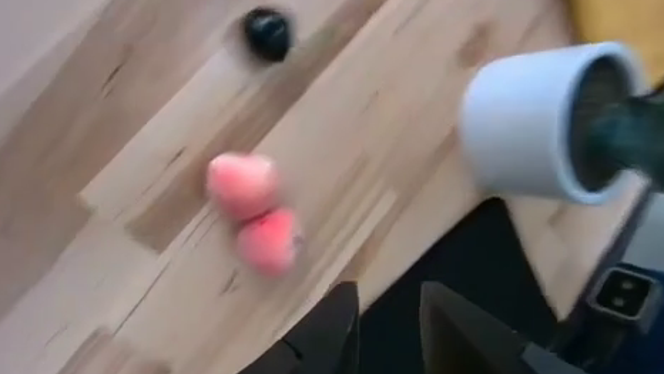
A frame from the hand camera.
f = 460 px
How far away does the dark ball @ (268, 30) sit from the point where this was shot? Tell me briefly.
Around 208 mm.

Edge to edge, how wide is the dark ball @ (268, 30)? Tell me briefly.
That'd be about 21 mm.

